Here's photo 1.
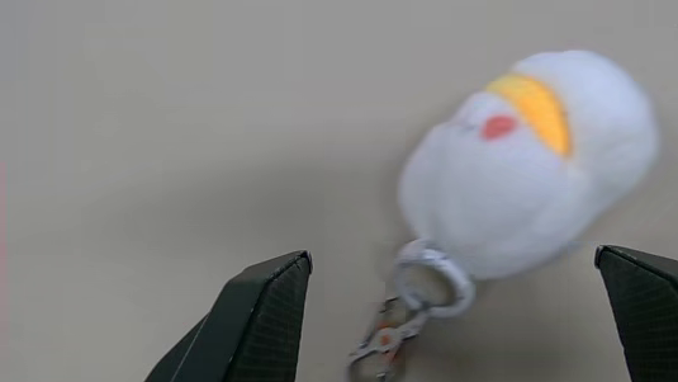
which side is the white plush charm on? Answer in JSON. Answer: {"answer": "right"}
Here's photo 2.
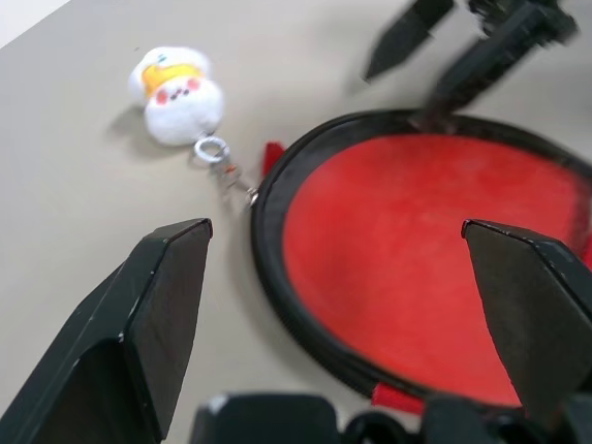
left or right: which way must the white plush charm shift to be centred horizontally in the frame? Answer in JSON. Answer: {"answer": "right"}
